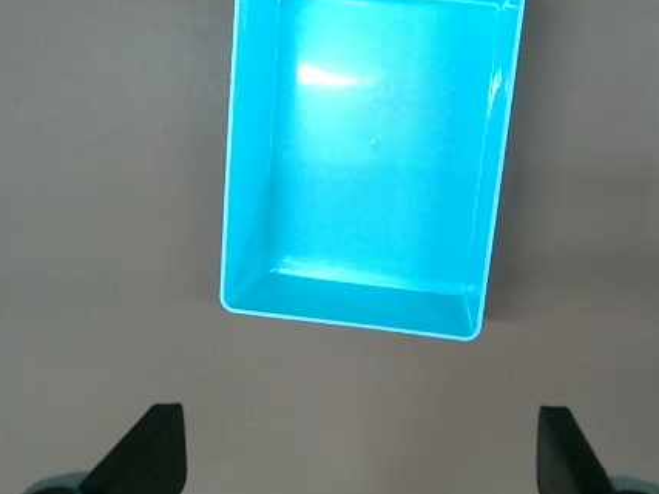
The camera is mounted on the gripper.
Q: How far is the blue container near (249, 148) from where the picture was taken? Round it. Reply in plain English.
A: Along the camera's viewing axis, the blue container near (249, 148) is 57 centimeters out.
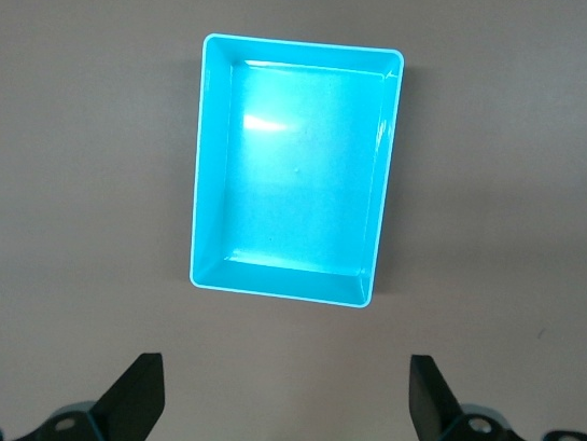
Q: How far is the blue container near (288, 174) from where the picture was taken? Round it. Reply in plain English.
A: Along the camera's viewing axis, the blue container near (288, 174) is 62 centimeters out.
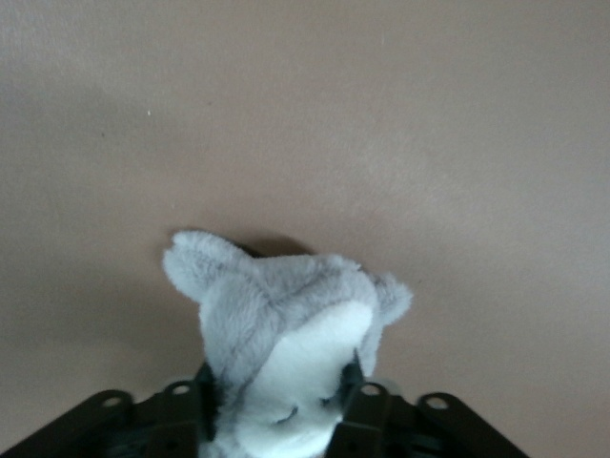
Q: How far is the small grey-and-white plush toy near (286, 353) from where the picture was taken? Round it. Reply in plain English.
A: Along the camera's viewing axis, the small grey-and-white plush toy near (286, 353) is 13 centimeters out.
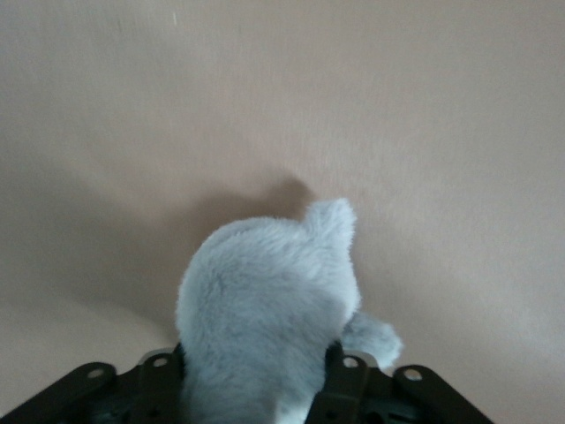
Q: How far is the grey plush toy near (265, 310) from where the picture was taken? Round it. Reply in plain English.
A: Along the camera's viewing axis, the grey plush toy near (265, 310) is 12 centimeters out.
